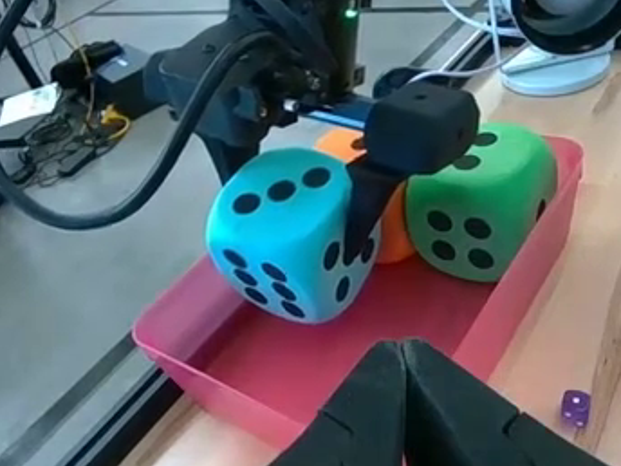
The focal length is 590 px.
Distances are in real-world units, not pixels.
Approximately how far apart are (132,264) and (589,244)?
1.916 metres

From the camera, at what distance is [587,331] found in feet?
1.087

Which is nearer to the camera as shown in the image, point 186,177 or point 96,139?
point 186,177

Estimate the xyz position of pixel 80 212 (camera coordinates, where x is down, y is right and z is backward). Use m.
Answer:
(-0.085, -0.964, -2.530)

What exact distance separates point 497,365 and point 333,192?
5.47 inches

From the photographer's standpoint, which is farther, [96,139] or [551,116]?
[96,139]

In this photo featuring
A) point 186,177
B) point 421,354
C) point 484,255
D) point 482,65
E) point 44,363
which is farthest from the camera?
point 186,177

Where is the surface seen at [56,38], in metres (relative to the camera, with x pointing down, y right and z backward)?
(-1.256, -1.638, -3.945)

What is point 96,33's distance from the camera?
14.100 ft

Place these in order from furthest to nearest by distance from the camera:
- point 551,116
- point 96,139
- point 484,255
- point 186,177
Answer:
point 96,139 → point 186,177 → point 551,116 → point 484,255

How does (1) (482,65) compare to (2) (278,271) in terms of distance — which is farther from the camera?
(1) (482,65)

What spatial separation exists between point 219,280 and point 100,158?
8.841 ft

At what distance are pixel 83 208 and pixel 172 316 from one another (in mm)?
2336

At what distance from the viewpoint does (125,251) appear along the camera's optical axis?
219.4 centimetres

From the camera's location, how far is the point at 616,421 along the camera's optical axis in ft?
0.930

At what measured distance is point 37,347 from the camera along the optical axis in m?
1.893

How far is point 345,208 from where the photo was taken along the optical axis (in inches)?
12.73

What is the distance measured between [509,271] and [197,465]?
0.209 m

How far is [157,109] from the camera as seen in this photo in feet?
10.388

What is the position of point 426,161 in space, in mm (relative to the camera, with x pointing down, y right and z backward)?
(-33, 54, -270)

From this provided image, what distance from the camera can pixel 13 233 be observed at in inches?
99.41

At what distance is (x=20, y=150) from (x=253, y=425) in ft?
10.468

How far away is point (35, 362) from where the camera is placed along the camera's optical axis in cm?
183.5
